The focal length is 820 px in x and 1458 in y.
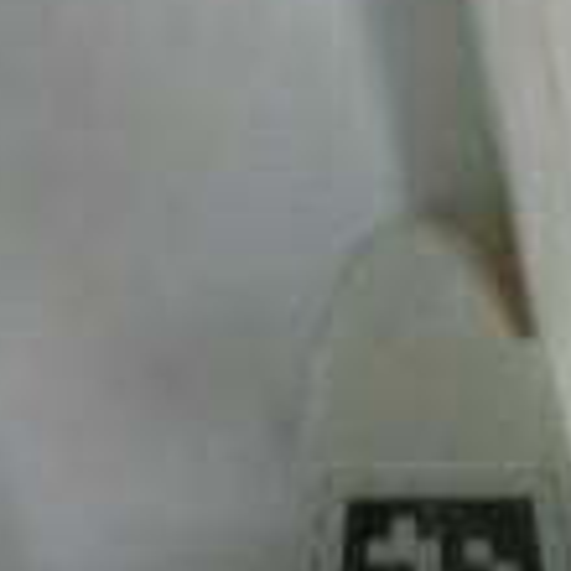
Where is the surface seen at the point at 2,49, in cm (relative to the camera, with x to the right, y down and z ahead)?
(-4.4, -2.1, 13.7)

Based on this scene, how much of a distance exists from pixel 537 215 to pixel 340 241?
4.0 cm

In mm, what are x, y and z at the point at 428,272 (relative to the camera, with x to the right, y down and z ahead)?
(22, -1, 123)

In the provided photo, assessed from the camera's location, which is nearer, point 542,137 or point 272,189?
point 542,137

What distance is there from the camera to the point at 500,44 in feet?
0.334

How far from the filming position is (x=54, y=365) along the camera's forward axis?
0.147 metres

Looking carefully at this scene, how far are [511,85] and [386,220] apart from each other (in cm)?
3.6

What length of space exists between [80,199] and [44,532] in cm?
3.7

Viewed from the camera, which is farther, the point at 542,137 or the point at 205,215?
the point at 205,215

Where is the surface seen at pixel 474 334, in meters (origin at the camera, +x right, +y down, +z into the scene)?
(0.027, 0.004, 0.113)

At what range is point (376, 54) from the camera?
0.429ft

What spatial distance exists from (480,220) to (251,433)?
45mm

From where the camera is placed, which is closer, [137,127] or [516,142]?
[516,142]

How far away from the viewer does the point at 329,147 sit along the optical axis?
0.441 feet

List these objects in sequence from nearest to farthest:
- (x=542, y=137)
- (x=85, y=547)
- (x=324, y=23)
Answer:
(x=542, y=137) → (x=324, y=23) → (x=85, y=547)

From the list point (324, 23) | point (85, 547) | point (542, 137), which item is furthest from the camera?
point (85, 547)

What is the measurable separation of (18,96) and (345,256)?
2.14 inches

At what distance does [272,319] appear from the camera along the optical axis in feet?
0.463

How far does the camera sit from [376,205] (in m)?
0.135

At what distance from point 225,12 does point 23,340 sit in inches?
1.90

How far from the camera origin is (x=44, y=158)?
14.0 centimetres

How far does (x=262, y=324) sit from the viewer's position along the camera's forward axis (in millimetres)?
142

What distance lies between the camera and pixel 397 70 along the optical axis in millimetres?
131
